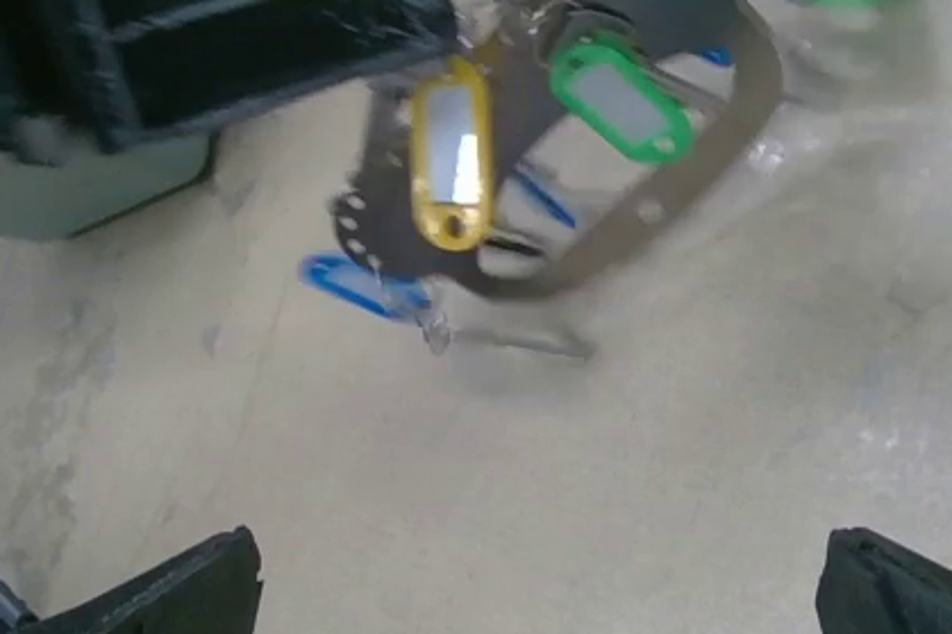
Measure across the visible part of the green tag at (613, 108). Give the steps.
Physical size ≈ 2.0 cm
Opposite edges: (593, 127), (649, 78)
Apparent size = √((649 − 593)² + (127 − 78)²) = 74 px
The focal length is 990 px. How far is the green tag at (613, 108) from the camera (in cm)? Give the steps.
Depth = focal length × physical size ÷ apparent size = 990 × 2.0 ÷ 74 = 26.8 cm
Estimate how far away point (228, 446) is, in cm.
45.8
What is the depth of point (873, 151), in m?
0.28
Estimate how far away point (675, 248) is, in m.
0.32
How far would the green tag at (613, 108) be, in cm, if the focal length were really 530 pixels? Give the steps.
Depth = focal length × physical size ÷ apparent size = 530 × 2.0 ÷ 74 = 14.3 cm
